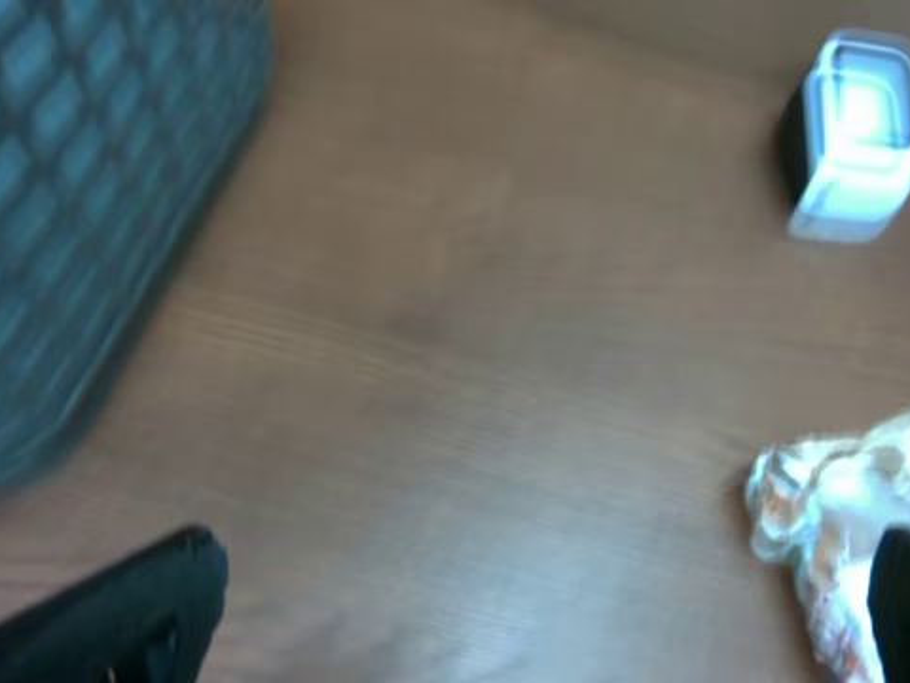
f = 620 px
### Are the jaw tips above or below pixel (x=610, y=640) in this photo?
above

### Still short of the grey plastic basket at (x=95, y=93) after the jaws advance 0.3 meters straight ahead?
no

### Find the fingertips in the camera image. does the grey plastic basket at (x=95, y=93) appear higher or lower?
higher

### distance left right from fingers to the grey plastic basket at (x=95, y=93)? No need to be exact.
left: 7 inches

